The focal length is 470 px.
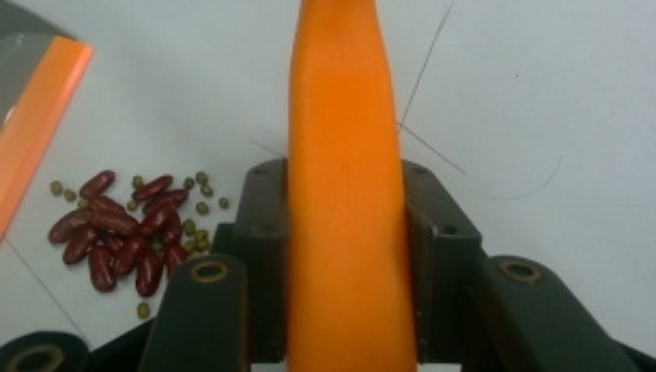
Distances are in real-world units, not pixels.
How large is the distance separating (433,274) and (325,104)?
0.042m

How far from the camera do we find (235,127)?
0.191 metres

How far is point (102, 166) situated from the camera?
0.178 meters

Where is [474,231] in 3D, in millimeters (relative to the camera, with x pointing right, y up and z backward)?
(24, -7, -79)

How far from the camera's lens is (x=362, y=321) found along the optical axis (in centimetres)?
7.9

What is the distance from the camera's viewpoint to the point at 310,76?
0.106 meters

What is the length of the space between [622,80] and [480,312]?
0.197m

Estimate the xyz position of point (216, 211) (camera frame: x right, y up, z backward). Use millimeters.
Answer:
(-42, -10, -174)

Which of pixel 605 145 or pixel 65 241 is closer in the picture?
pixel 65 241

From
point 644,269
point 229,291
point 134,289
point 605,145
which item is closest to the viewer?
point 229,291

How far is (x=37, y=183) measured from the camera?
17.2cm

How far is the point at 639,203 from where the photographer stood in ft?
0.630

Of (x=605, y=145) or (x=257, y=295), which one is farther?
(x=605, y=145)

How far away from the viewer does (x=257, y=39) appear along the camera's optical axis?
21.4 centimetres

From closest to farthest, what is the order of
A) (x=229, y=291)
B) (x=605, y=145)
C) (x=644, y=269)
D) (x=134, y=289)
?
(x=229, y=291)
(x=134, y=289)
(x=644, y=269)
(x=605, y=145)

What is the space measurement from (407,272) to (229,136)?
123 millimetres

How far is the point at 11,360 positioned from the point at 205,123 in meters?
0.145

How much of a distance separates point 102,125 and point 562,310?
0.178 metres

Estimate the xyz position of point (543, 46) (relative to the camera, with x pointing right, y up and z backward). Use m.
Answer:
(0.101, 0.067, -0.227)

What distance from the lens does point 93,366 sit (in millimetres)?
59

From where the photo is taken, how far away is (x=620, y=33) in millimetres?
235

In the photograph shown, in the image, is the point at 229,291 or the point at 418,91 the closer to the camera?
the point at 229,291

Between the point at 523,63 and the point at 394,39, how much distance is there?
60 millimetres
